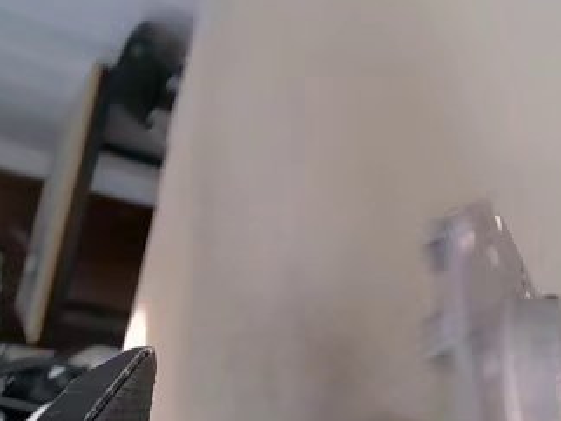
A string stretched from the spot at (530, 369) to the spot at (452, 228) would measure 1.2 in.
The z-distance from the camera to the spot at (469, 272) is 4.2 in.
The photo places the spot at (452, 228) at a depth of 4.5 in.
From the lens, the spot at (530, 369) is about 3.6 in away.
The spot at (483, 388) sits 3.6 in from the camera.
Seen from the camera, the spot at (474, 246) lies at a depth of 4.3 in.
